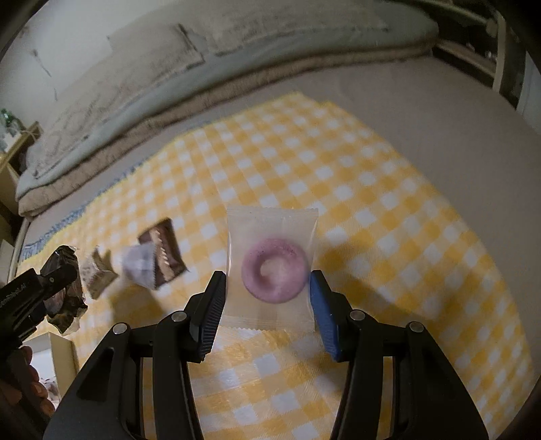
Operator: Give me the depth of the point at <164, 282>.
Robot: 0.212 metres.
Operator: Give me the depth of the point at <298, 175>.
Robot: 0.252 metres.
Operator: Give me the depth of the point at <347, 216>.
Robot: 0.209 metres.
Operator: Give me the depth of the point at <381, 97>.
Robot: 0.344 metres.
